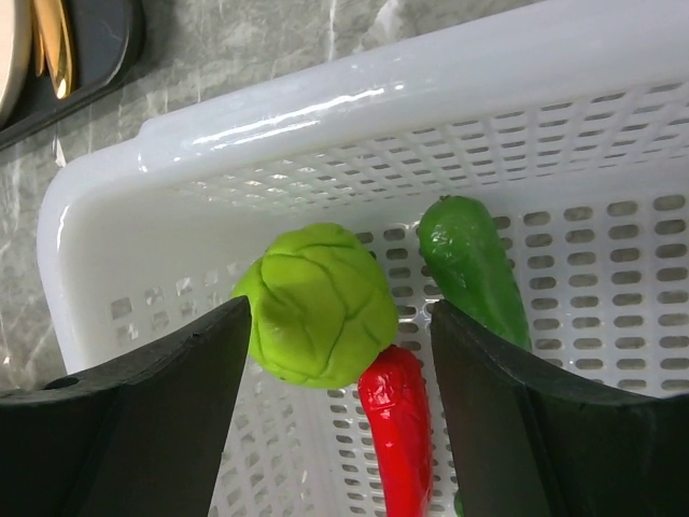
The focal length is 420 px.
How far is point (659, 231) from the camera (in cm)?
16.5
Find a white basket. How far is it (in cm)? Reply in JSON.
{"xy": [544, 110], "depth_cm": 9.7}
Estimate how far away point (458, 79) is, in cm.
8.7
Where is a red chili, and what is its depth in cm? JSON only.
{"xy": [393, 397], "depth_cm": 18.8}
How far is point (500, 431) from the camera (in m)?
0.077
